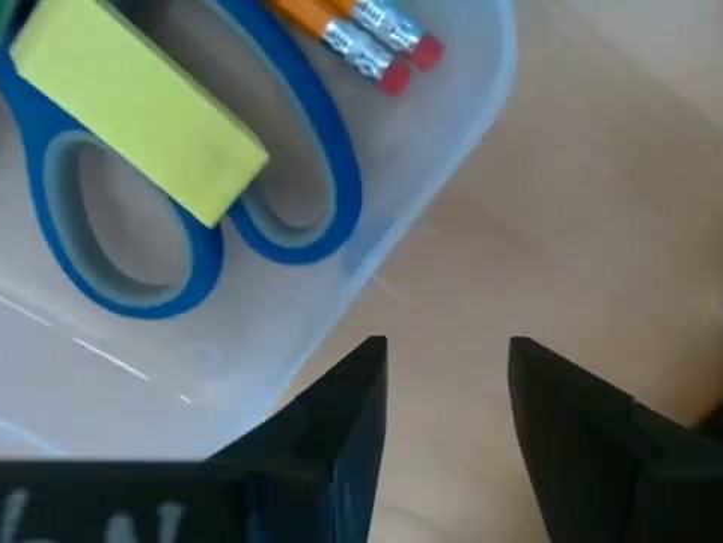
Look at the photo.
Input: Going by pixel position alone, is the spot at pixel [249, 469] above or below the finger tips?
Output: Below
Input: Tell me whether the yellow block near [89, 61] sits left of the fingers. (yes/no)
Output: Yes
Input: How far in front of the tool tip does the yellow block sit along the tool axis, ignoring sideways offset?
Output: 0.006 metres
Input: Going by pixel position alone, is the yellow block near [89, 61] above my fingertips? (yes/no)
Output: Yes
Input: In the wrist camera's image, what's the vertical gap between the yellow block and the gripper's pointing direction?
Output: Up: 0.061 metres
